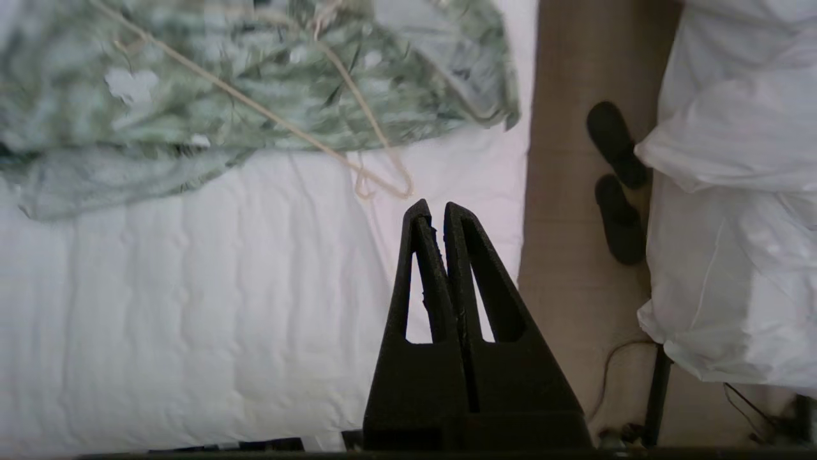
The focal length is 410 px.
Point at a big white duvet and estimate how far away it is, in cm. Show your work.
Pixel: (194, 302)
Edge pixels: (243, 166), (346, 429)
Size in the image = sqrt((346 - 243)^2 + (429 - 166)^2) = 282 px
Real size: about 36.1 cm
Depth = focal length * real size / size in the image = 410 * 36.1 / 282 = 52.5 cm
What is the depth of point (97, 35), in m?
0.426
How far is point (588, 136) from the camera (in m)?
1.173
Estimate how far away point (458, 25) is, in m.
0.487
